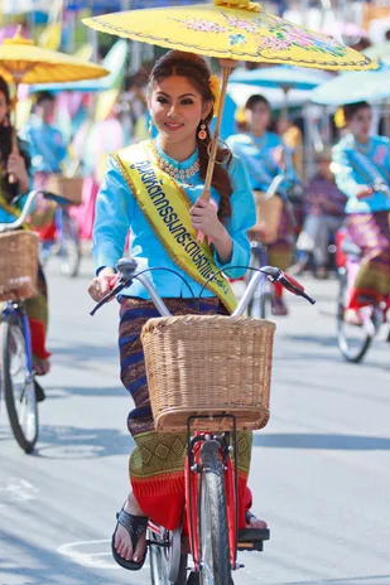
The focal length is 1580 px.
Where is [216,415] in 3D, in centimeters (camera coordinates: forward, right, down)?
(480, 7, 38)

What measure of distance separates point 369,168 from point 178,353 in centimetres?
733

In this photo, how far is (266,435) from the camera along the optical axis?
9251mm

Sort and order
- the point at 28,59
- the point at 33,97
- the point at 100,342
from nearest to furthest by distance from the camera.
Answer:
the point at 28,59
the point at 100,342
the point at 33,97

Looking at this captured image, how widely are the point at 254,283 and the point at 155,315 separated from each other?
0.62m

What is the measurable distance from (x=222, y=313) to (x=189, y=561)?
873 mm

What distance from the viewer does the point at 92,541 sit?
668 centimetres

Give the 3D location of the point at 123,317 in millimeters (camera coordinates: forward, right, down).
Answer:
(5434, -248, 85)

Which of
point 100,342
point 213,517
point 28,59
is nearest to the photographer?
point 213,517

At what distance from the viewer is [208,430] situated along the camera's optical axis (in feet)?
15.8

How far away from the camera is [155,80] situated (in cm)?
547

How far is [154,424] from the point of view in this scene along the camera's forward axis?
16.9ft

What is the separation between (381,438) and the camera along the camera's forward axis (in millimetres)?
9111

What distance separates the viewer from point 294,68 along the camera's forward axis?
53.3 feet

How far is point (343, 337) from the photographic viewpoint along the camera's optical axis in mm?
12411

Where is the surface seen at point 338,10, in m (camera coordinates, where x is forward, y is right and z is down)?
(22.29, 2.02, -3.97)

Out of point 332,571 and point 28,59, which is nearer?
point 332,571

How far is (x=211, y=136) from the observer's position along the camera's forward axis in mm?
5610

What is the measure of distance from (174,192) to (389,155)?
263 inches

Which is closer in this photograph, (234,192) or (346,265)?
(234,192)

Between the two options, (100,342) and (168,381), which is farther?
(100,342)

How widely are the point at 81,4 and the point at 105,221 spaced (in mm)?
21123

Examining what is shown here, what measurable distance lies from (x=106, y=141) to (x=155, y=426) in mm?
17768
